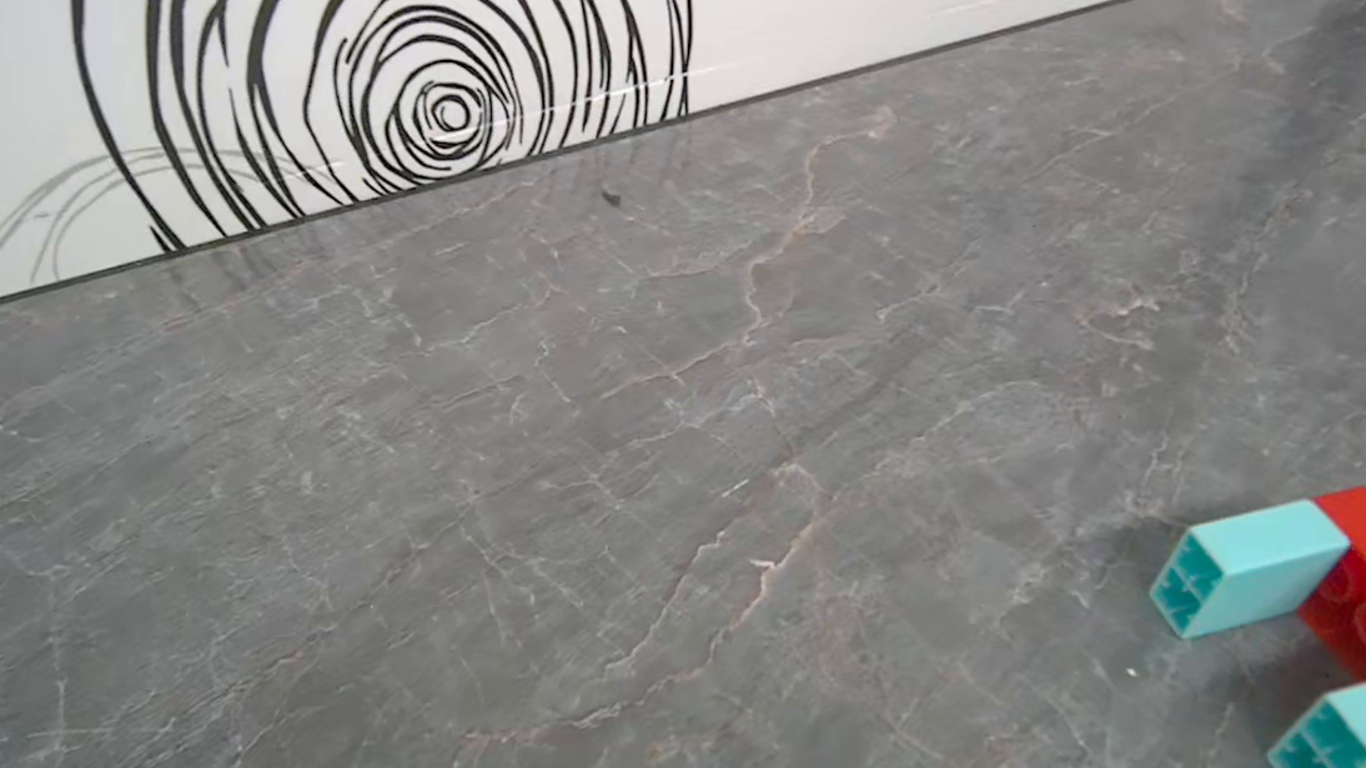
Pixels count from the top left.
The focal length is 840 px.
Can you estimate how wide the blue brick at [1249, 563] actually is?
Looks like 3.1 cm.
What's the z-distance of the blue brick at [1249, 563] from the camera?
Maybe 22.8 cm.
